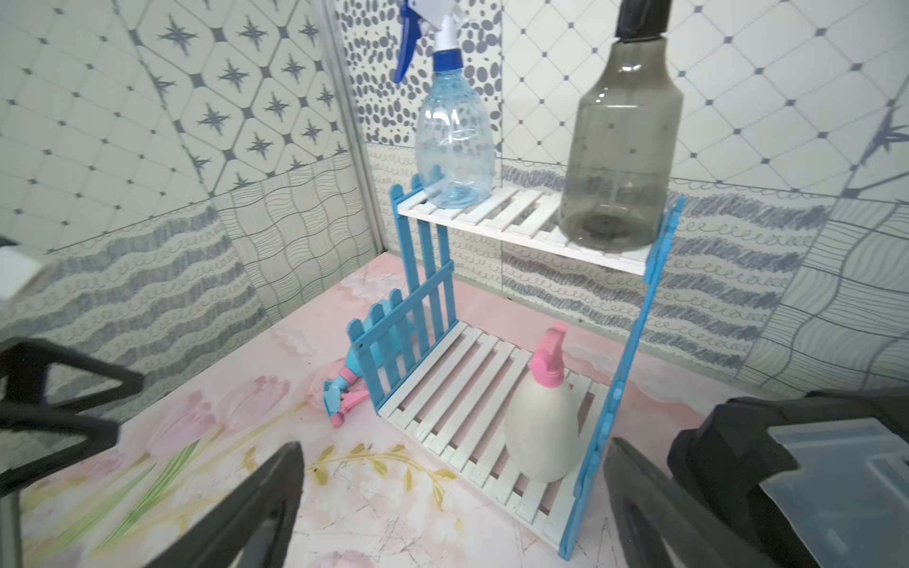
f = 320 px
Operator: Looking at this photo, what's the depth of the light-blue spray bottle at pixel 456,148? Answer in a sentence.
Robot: Looking through the camera, the light-blue spray bottle at pixel 456,148 is about 32.3 centimeters away.
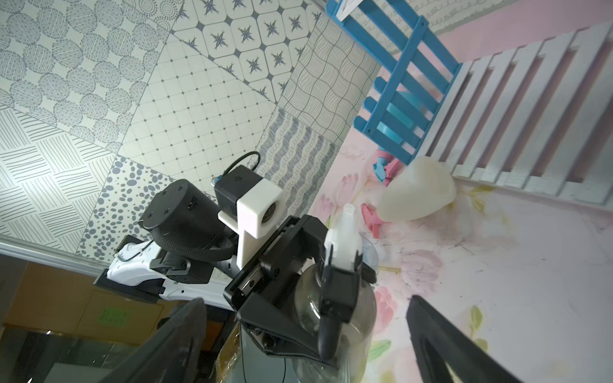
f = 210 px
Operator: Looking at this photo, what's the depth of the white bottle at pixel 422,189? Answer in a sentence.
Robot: Looking through the camera, the white bottle at pixel 422,189 is about 31.3 centimeters away.
